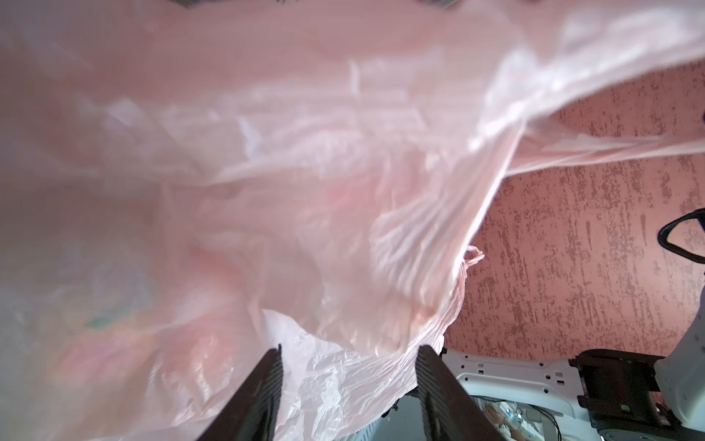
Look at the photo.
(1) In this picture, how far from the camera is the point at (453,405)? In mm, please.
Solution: 67
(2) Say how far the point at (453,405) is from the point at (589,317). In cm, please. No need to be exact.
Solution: 79
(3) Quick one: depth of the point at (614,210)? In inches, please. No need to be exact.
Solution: 22
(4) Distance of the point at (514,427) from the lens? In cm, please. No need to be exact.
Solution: 35
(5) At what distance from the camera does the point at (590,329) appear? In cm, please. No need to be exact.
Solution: 60
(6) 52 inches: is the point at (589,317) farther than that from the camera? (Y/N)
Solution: N
